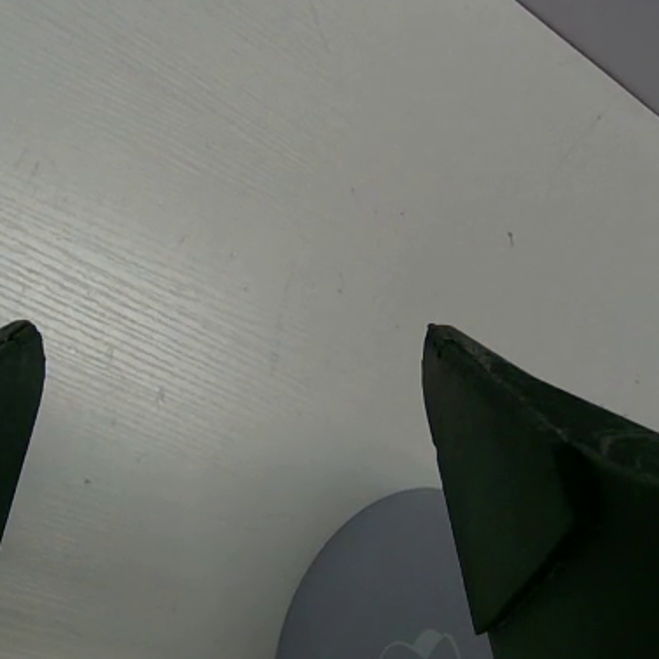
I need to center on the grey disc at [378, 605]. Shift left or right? Right
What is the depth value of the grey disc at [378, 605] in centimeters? About 29.8 cm
